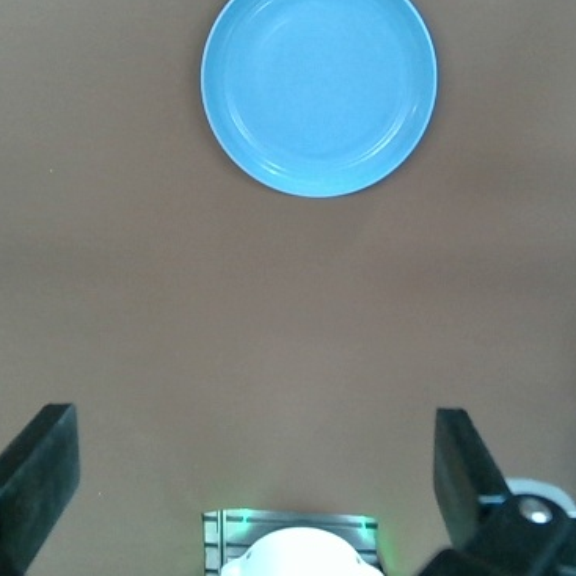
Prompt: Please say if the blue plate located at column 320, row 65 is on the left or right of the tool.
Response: right

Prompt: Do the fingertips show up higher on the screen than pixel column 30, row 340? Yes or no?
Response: no

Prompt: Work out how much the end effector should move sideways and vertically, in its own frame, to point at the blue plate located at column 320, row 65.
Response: 3.1 centimetres right and 13.5 centimetres up

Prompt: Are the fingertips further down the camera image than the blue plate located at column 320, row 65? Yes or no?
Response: yes

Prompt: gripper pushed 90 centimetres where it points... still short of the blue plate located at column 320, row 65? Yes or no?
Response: no

